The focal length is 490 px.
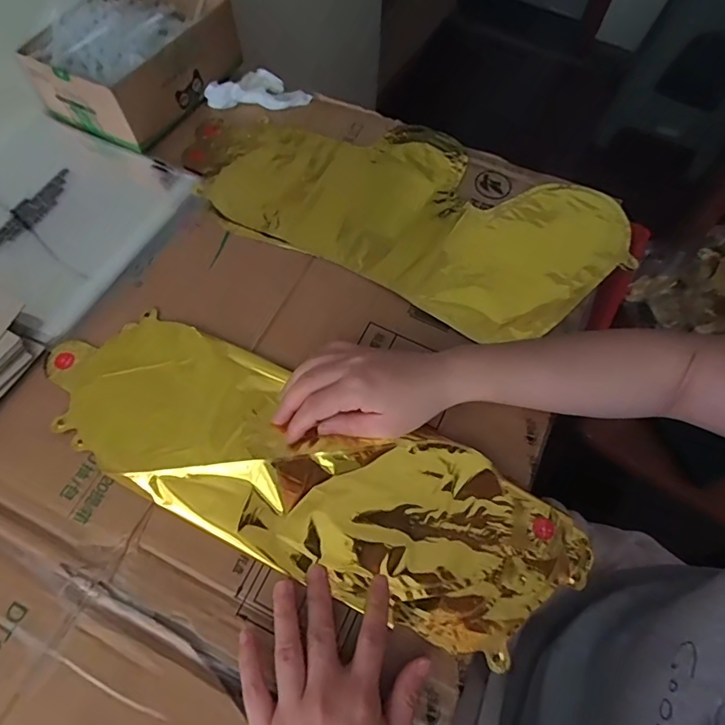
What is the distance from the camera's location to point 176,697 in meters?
0.312

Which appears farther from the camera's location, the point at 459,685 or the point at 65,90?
the point at 65,90

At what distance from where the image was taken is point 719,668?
0.851 feet

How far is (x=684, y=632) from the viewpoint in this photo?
0.961 ft

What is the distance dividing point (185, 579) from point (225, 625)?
0.136ft

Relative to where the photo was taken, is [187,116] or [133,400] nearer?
[133,400]

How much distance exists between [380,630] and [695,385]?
0.964ft

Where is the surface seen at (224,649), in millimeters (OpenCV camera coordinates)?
(-91, 189, 325)

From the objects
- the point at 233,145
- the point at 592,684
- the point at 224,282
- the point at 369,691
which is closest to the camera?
the point at 369,691

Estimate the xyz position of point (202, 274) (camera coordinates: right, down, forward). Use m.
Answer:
(-0.146, -0.080, 0.450)

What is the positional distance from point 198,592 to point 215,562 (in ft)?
0.070

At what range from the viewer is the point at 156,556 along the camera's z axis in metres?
0.345

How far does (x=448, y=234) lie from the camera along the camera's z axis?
486 mm

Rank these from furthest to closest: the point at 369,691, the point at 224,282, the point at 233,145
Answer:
the point at 233,145 > the point at 224,282 > the point at 369,691

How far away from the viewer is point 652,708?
11.19 inches

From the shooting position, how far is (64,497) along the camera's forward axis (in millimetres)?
361

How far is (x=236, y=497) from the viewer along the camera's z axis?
0.355m

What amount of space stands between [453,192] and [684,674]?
1.402 ft

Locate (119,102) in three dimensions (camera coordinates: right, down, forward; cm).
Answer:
(-23.0, -24.6, 46.7)

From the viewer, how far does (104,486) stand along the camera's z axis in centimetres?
36.3

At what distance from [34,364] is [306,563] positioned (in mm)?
276

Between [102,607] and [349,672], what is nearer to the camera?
[349,672]

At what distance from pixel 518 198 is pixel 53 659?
53.9 cm
